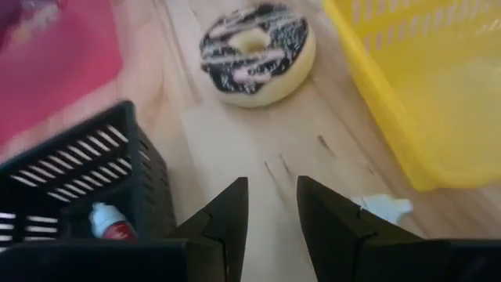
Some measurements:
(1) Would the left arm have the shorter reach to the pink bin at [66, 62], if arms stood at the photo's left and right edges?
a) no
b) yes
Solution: b
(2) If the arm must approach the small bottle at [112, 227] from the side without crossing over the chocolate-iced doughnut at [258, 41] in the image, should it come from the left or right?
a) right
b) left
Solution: b
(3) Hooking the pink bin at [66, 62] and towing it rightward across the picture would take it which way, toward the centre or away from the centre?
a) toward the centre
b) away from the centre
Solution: a
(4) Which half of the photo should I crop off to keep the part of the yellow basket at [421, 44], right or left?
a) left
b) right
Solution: a
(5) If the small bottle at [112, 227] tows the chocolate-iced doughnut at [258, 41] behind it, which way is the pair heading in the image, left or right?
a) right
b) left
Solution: b
